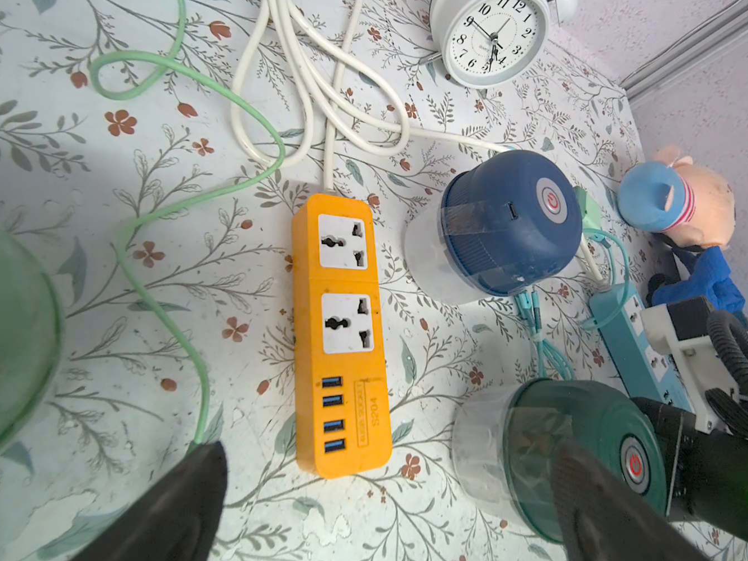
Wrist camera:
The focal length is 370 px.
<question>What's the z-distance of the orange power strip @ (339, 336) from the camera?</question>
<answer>Approx. 222 mm</answer>
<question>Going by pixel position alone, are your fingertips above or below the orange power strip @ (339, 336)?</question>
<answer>Below</answer>
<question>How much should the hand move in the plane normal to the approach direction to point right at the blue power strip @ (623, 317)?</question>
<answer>Right: 234 mm, down: 146 mm</answer>
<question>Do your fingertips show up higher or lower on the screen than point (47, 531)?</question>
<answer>Higher</answer>
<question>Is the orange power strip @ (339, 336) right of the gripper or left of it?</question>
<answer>Left</answer>
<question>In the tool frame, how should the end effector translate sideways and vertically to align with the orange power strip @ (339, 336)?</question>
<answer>Left: 34 mm, down: 55 mm</answer>
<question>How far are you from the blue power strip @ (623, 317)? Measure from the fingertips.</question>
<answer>Approx. 375 mm</answer>
